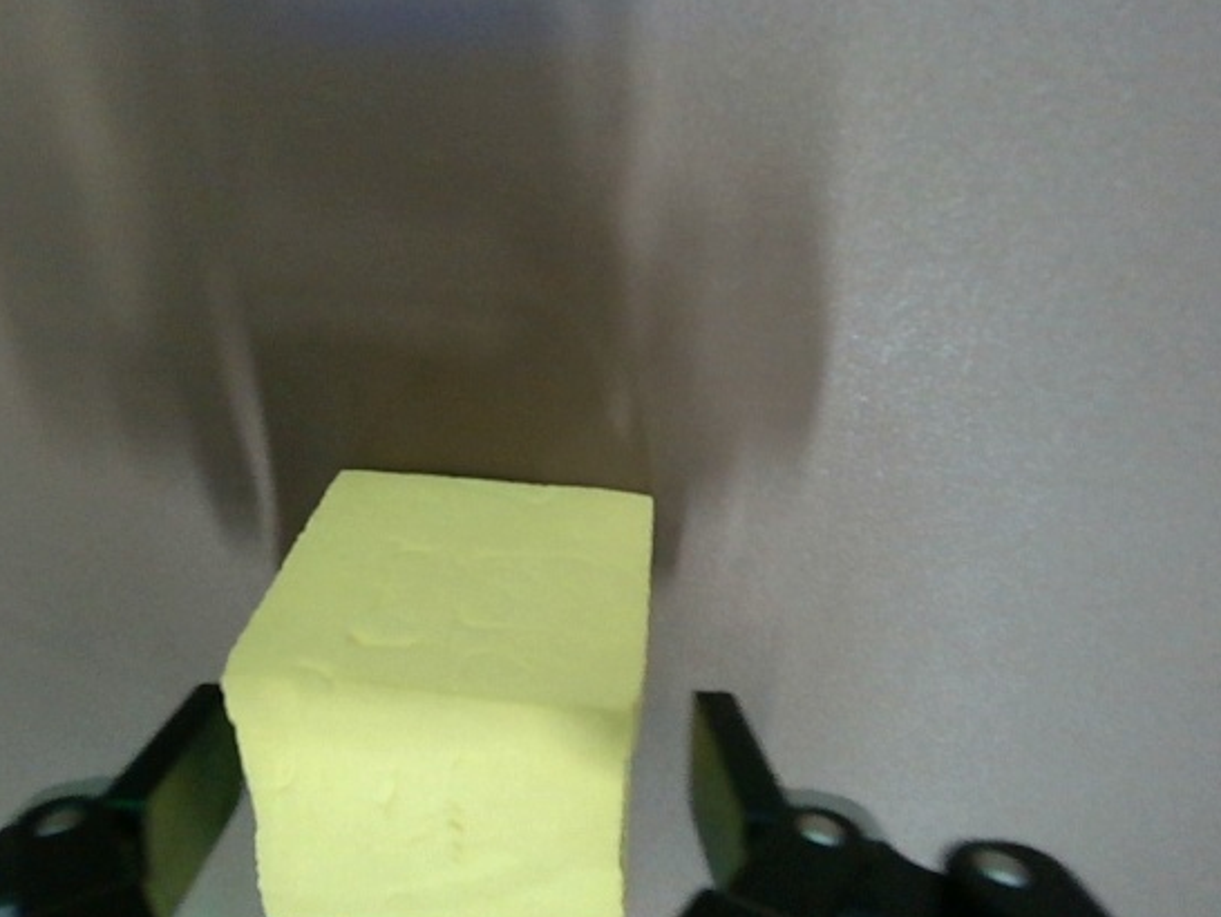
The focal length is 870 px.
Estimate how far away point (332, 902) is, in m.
0.135
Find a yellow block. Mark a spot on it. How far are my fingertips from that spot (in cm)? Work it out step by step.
Where the fingertips would meet: pixel (466, 744), depth ≈ 16.4 cm
Yellow block: pixel (432, 681), depth ≈ 12.0 cm
Forward = object depth − fingertip depth = 12.0 − 16.4 = -4.4 cm
Right of the fingertips ≈ -0.2 cm
Down from the fingertips ≈ -2.6 cm
Total distance = √(forward² + right² + down²) = √((-4.4)² + (-0.2)² + (-2.6)²) = 5.1 cm
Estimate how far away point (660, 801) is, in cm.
20.1
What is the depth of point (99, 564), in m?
0.196
